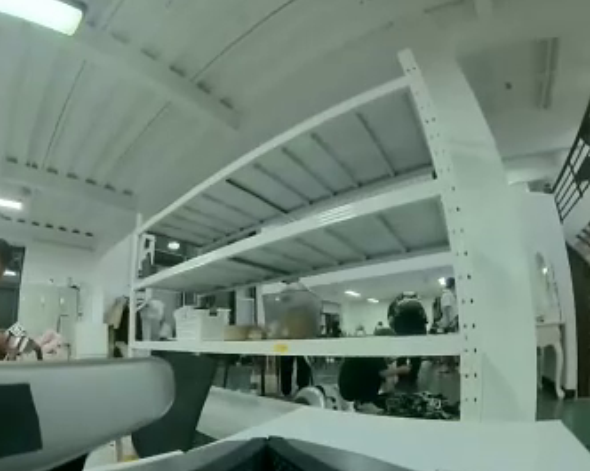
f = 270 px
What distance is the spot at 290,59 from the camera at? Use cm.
The depth is 183.3 cm.
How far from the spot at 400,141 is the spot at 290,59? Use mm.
It comes to 1158 mm.
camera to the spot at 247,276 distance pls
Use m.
The camera is 1.628 m from the spot at 247,276.
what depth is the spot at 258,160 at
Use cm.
126.7 cm or so.
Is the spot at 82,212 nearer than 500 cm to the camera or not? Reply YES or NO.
YES
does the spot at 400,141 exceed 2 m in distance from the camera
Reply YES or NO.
NO
